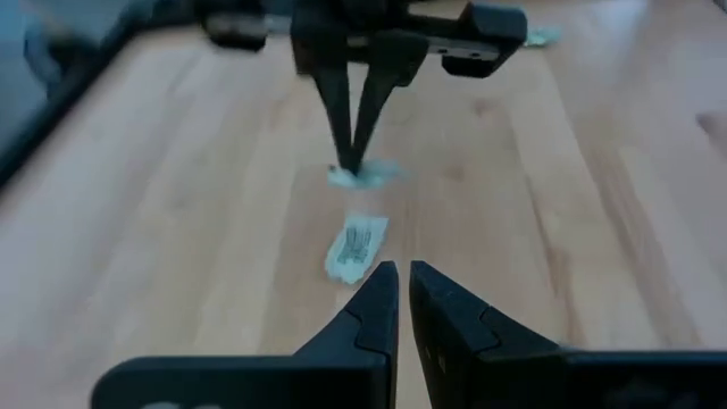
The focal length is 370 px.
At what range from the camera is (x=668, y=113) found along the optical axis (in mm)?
301

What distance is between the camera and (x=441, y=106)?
1.130ft

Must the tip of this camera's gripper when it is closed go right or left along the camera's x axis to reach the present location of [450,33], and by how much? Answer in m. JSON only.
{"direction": "right", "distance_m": 0.037}

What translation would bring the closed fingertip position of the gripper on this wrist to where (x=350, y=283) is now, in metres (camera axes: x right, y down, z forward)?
(-0.021, 0.031, 0.137)

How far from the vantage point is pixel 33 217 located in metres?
0.330

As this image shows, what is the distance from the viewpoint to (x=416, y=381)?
207 mm

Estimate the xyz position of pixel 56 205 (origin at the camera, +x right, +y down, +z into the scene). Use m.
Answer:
(-0.286, -0.003, 0.336)

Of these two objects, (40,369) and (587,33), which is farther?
(587,33)

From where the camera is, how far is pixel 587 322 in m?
0.212

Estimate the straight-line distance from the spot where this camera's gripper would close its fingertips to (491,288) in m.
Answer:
0.145

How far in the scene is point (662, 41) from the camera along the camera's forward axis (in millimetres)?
357

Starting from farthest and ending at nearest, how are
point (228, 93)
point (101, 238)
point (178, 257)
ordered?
point (228, 93), point (101, 238), point (178, 257)

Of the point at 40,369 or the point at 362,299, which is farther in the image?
the point at 40,369

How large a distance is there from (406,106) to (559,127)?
13.5 cm

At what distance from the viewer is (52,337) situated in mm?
255

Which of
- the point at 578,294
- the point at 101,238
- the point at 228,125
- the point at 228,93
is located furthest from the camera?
the point at 228,93

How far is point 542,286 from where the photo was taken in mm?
228

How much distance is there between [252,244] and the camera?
10.98 inches

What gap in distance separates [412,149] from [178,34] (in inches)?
16.16

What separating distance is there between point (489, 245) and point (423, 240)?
0.147 feet

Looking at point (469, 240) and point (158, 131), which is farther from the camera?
point (158, 131)

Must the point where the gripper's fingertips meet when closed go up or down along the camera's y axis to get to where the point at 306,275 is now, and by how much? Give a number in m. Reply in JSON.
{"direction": "down", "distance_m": 0.027}

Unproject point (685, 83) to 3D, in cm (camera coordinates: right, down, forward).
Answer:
(27.9, -10.9, 31.8)

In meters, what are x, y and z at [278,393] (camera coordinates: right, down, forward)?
(-0.009, 0.018, 0.036)

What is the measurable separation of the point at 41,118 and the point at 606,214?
0.554 m

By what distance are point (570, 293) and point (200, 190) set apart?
0.296m

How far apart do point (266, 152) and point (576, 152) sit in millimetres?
263
